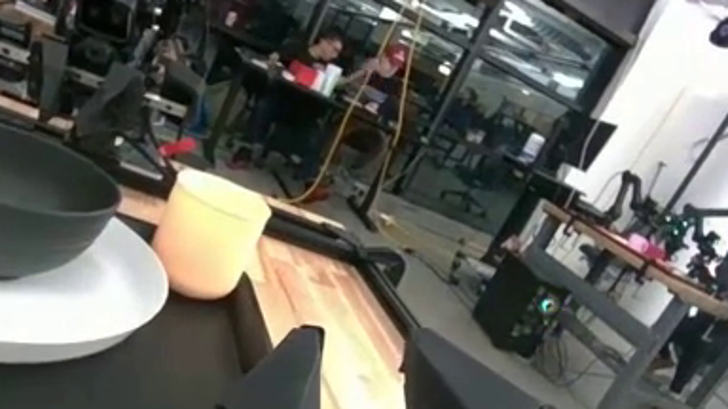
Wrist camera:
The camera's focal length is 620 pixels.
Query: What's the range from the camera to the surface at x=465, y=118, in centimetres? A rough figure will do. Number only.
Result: 521
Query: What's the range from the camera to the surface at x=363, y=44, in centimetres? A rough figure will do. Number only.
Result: 484
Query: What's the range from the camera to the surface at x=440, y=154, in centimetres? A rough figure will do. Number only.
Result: 525
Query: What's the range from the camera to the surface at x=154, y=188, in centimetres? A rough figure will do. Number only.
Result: 73
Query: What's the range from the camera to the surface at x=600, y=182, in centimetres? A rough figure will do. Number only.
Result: 423
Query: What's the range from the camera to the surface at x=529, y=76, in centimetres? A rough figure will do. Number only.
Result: 523
